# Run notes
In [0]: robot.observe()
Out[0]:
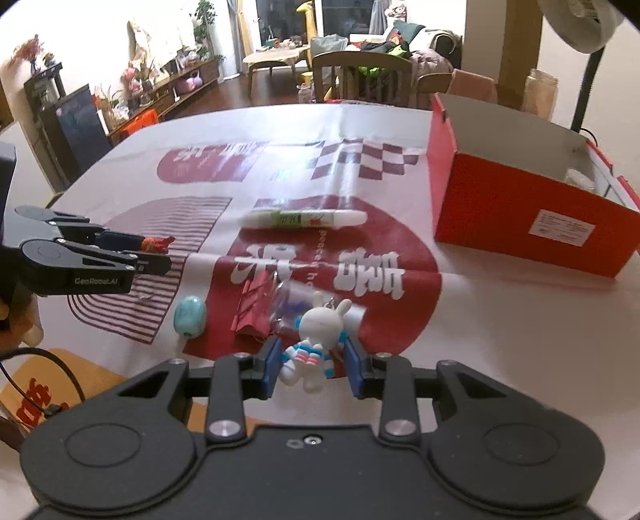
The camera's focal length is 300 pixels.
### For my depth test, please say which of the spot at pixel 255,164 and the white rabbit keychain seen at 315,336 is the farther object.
spot at pixel 255,164

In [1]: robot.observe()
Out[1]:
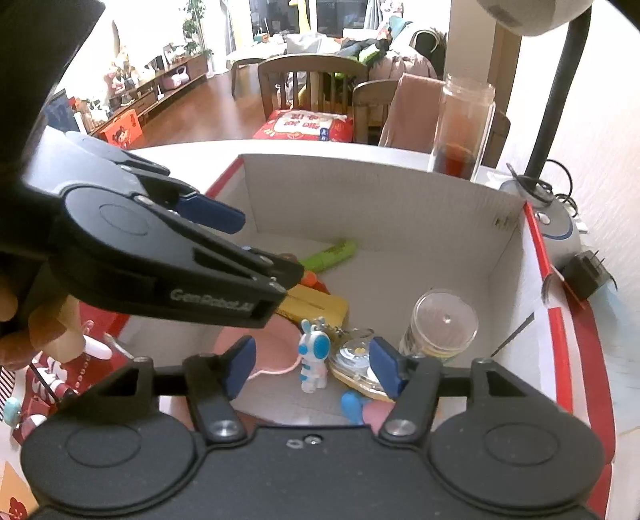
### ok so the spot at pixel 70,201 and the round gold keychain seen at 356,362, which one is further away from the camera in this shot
round gold keychain seen at 356,362

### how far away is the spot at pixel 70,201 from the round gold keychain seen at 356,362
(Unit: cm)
20.0

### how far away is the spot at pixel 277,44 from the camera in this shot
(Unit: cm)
273.7

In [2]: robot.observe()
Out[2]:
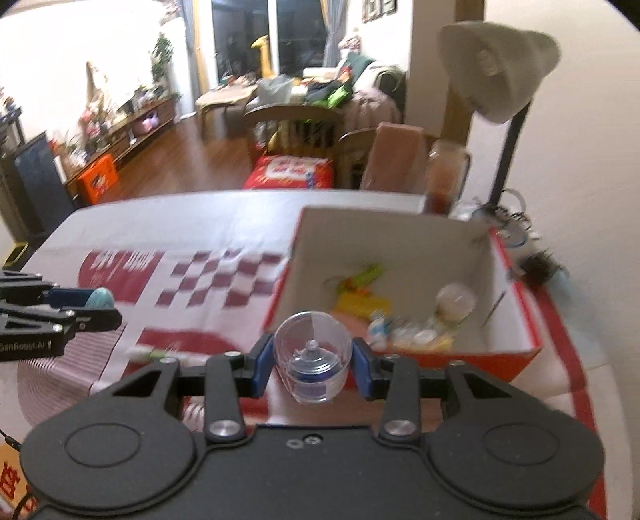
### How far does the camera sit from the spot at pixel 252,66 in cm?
363.2

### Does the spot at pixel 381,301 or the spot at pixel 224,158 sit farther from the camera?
spot at pixel 224,158

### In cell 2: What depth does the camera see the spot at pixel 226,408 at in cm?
6.4

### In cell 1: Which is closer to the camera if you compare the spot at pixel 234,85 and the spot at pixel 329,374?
spot at pixel 329,374

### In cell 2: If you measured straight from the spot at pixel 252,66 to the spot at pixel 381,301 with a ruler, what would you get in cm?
466.6

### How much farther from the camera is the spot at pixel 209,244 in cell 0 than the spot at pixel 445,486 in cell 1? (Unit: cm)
27.9

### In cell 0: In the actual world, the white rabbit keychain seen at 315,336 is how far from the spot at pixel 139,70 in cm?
351.3

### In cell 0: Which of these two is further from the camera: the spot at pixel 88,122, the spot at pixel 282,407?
spot at pixel 88,122

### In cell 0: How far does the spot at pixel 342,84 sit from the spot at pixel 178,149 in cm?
141.9

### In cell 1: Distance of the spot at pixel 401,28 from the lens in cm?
179.2

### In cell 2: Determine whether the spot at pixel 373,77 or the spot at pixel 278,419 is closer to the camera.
spot at pixel 278,419

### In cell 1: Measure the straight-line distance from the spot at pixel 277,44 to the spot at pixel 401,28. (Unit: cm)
164.4

